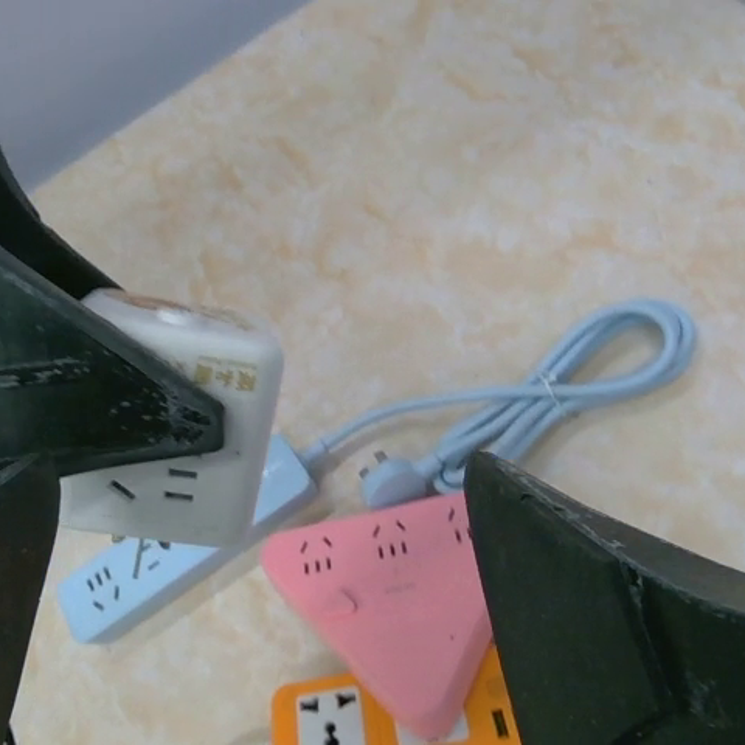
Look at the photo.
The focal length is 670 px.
If the long pale-blue power strip @ (142,573) stays put and the pink power strip @ (374,570) is nudged so they touch, which way is the pink power strip @ (374,570) nudged, left or right, as the camera sees it?
Left
If this photo were flipped left-to-right, would the long pale-blue power strip @ (142,573) appear to the right or left of the pink power strip @ (374,570)?
Right
